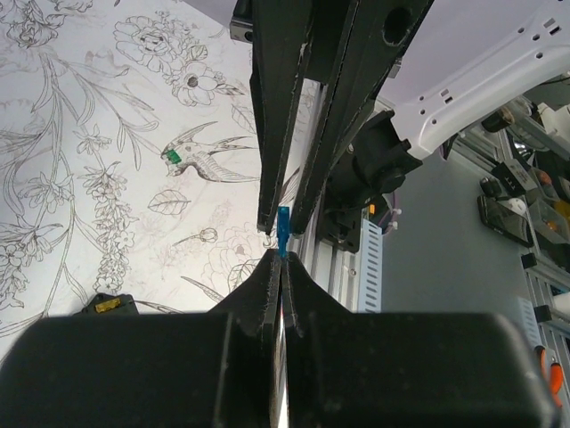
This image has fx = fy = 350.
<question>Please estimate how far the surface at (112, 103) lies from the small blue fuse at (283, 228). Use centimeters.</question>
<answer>Roughly 39.3 centimeters.</answer>
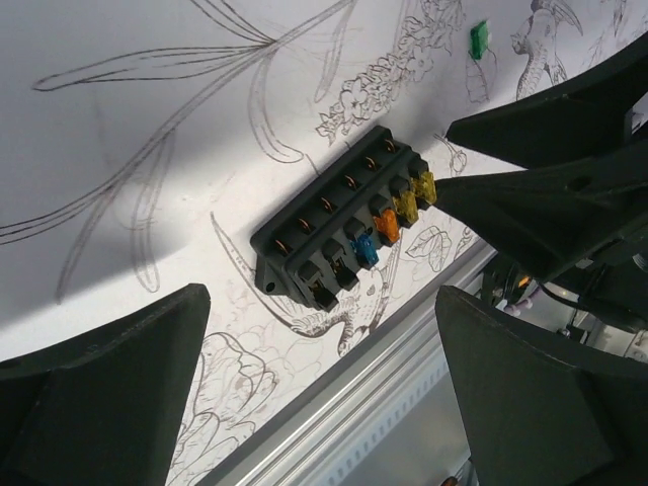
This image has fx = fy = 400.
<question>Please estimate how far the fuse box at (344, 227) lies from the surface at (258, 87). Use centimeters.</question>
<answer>Roughly 7.1 centimeters.</answer>
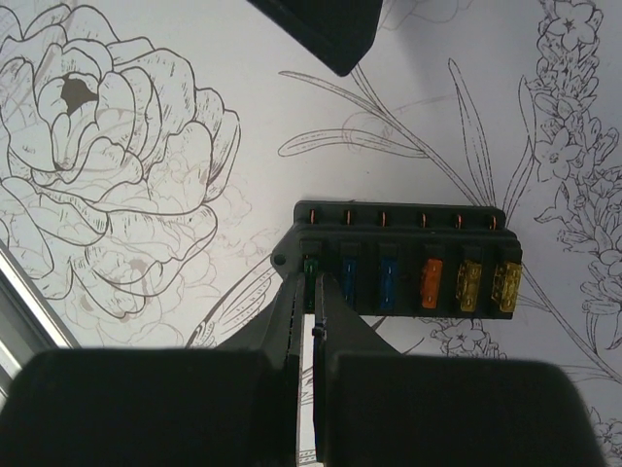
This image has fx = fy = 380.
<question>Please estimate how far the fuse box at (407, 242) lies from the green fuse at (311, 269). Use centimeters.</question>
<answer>Roughly 4.0 centimeters.</answer>
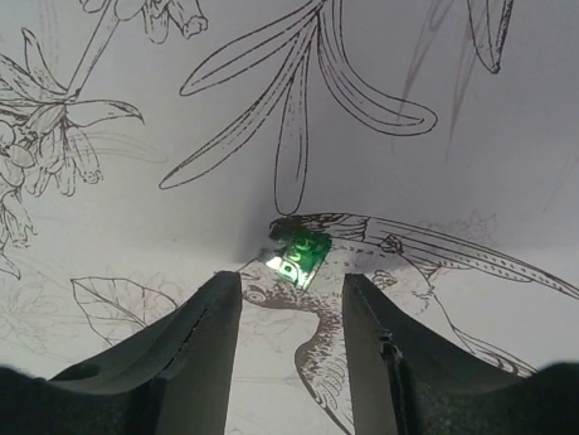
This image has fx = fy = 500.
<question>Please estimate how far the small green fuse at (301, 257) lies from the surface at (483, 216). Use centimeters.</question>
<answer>Roughly 5.7 centimeters.</answer>
